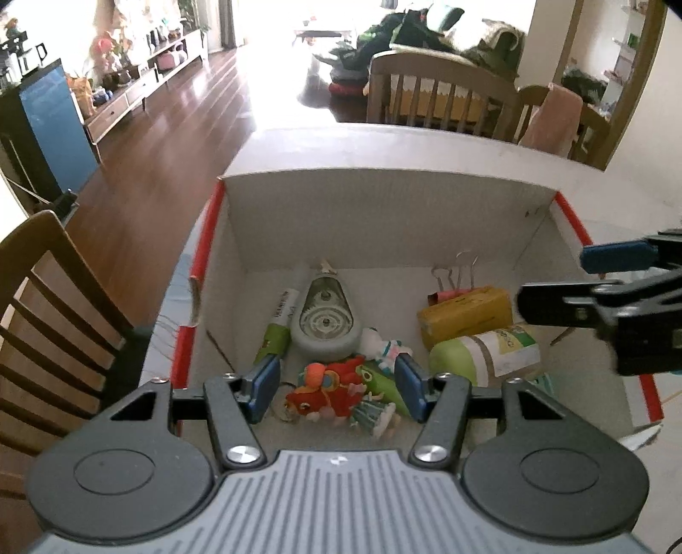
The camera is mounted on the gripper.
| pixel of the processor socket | not found |
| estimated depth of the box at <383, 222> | 9.8 inches |
